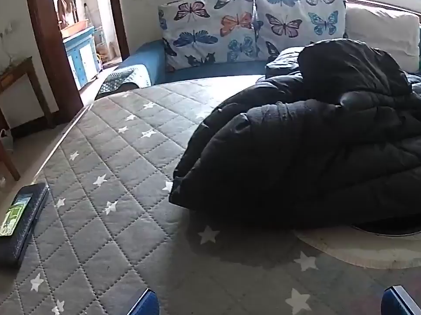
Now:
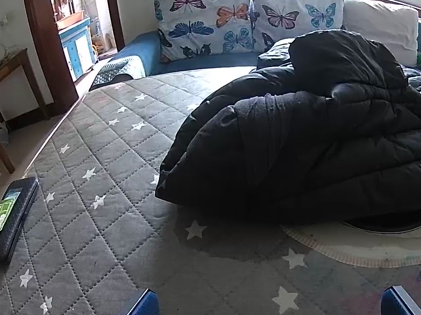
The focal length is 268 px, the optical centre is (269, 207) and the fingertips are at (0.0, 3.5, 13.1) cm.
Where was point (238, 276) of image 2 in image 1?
[251, 279]
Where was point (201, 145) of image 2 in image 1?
[215, 151]
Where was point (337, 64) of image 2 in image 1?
[345, 73]
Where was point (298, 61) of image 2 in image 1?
[307, 70]
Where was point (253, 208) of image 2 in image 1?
[265, 213]
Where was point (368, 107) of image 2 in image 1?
[374, 114]
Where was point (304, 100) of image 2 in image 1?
[314, 107]
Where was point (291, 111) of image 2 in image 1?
[302, 118]
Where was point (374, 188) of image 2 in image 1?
[382, 192]
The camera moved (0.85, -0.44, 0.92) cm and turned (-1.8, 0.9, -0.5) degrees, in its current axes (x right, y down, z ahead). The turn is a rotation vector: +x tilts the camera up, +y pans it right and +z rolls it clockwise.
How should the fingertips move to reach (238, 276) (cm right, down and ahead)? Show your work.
In image 1: (251, 279)
Lens distortion: small
Corrected for the turn = (251, 279) rotated by (1.8, -0.9, 0.5) degrees = (246, 270)
Shift in x = 246 − 238 = 8 px, too small to triangulate
Depth by eye ≈ 28.2 cm
Right of the camera ≈ -3.4 cm
Down from the camera ≈ 7.4 cm
Offset = (right, down, depth) − fingertips = (-3.4, 7.4, 28.2) − (0.0, 3.5, 13.1) = (-3.4, 3.9, 15.1) cm
Between the fingers? no
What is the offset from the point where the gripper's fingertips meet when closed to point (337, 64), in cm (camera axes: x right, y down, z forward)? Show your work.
In image 1: (345, 73)
Lens distortion: too large to triangulate
Depth by eye ≈ 26.5 cm
Right of the camera ≈ 7.7 cm
Down from the camera ≈ -16.2 cm
Offset = (right, down, depth) − fingertips = (7.7, -16.2, 26.5) − (0.0, 3.5, 13.1) = (7.7, -19.7, 13.4) cm
Between the fingers? no
